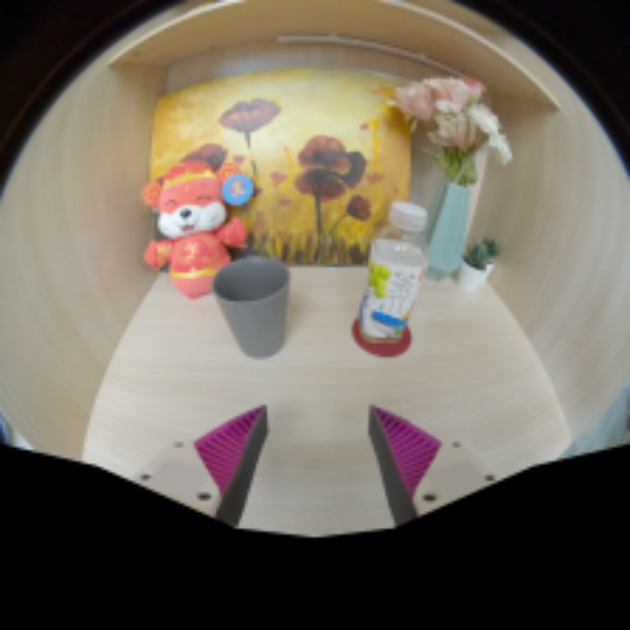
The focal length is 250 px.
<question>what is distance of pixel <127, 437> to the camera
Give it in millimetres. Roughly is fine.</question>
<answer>200 millimetres</answer>
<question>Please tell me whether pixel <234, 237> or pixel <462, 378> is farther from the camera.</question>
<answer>Pixel <234, 237></answer>
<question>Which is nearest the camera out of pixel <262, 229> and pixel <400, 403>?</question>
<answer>Pixel <400, 403></answer>
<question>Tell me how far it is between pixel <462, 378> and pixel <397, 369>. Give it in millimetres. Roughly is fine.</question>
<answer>99 millimetres</answer>
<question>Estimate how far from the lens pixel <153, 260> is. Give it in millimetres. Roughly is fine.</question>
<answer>330 millimetres</answer>
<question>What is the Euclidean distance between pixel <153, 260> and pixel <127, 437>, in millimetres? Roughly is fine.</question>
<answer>274 millimetres</answer>
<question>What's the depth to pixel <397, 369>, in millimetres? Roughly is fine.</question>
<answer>302 millimetres</answer>
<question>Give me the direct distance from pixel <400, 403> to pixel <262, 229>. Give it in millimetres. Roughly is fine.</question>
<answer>358 millimetres</answer>
